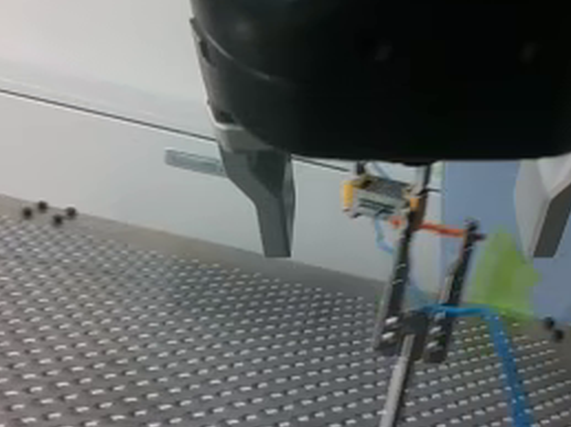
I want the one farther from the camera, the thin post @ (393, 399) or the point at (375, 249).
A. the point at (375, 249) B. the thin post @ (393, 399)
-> A
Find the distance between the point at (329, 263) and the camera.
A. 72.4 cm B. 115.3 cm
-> B
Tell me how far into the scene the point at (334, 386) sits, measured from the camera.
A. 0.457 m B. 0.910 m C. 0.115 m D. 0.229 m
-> A
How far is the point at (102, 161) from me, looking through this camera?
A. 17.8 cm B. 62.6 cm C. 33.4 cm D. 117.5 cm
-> D
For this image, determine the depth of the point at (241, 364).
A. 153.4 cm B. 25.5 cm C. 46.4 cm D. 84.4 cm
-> C
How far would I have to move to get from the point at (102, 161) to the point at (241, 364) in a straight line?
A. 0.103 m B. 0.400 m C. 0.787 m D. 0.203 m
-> C
